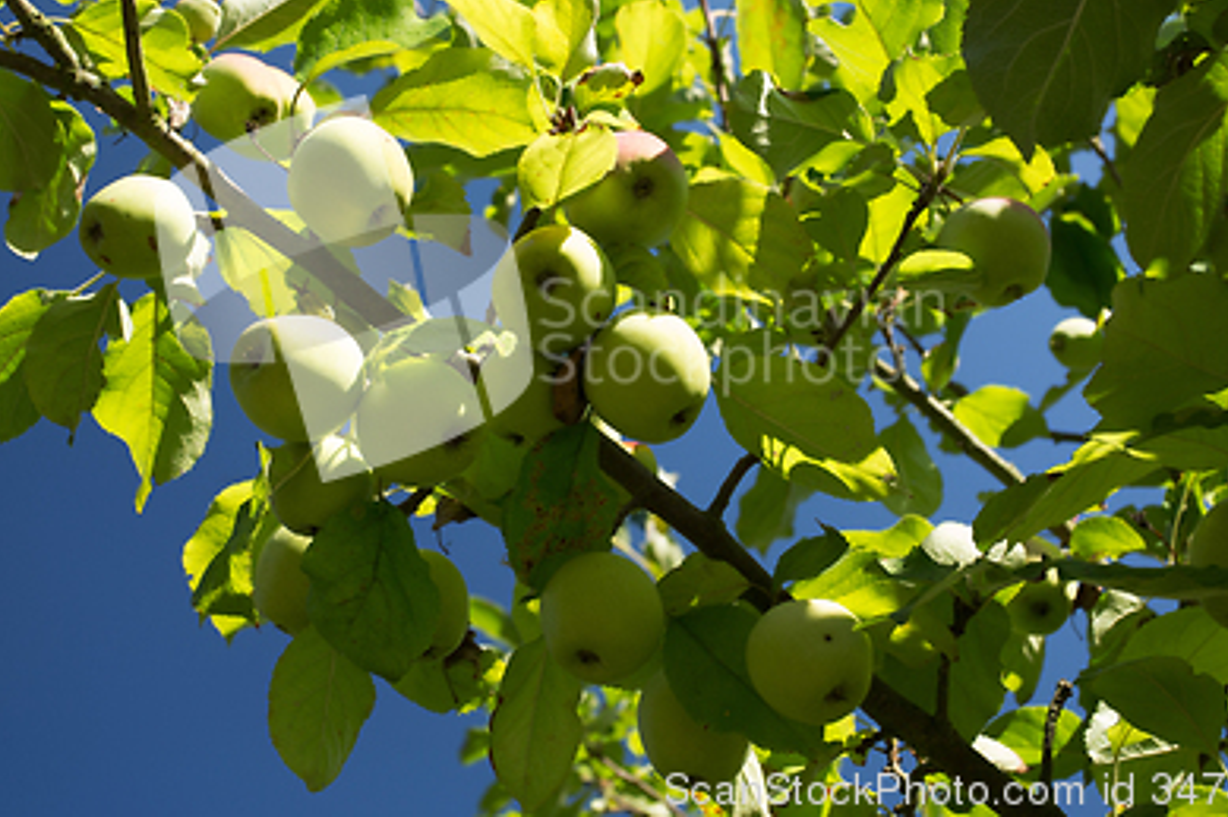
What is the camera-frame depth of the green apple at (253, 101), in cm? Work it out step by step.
Edge pixels: (202, 72), (311, 127)
Actual size parallel to the image plane ~ 5.4 cm
Size in the image = sqrt((311 - 202)**2 + (127 - 72)**2) = 122 px
Focal length ~ 2430 px
Depth = focal length * actual size / size in the image = 2430 * 5.4 / 122 = 107.6 cm
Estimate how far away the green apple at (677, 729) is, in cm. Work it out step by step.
Edge pixels: (640, 696), (739, 773)
Actual size parallel to the image plane ~ 5.3 cm
Size in the image = sqrt((739 - 640)**2 + (773 - 696)**2) = 125 px
Depth = focal length * actual size / size in the image = 2430 * 5.3 / 125 = 103.0 cm
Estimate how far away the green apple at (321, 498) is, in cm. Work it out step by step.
Edge pixels: (270, 488), (372, 488)
Actual size parallel to the image plane ~ 4.2 cm
Size in the image = 372 - 270 = 102 px
Depth = focal length * actual size / size in the image = 2430 * 4.2 / 102 = 100.1 cm
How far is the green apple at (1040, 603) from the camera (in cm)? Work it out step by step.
Edge pixels: (1013, 624), (1068, 591)
Actual size parallel to the image plane ~ 3.2 cm
Size in the image = sqrt((1068 - 1013)**2 + (624 - 591)**2) = 64 px
Depth = focal length * actual size / size in the image = 2430 * 3.2 / 64 = 121.5 cm
